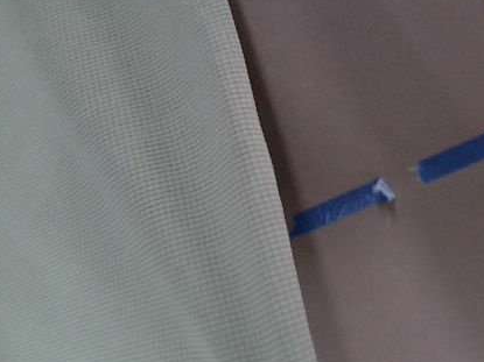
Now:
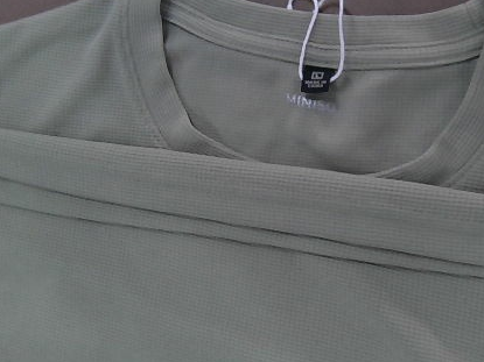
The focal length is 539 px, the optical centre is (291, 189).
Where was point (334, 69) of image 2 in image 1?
out of view
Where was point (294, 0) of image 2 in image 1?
out of view
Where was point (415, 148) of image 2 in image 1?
out of view
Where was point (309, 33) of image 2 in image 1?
out of view
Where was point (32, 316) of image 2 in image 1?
out of view
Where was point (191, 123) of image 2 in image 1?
out of view
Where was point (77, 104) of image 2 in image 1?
out of view
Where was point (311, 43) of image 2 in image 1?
out of view
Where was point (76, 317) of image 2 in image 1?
out of view
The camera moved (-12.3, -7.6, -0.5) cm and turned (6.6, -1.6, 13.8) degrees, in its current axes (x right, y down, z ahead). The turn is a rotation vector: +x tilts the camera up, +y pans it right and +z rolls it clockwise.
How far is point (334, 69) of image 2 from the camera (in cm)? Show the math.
Same point in image 1: out of view, so can't triangulate
Depth ≈ 26.5 cm
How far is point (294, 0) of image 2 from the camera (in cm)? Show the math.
Same point in image 1: out of view, so can't triangulate
Depth ≈ 26.9 cm
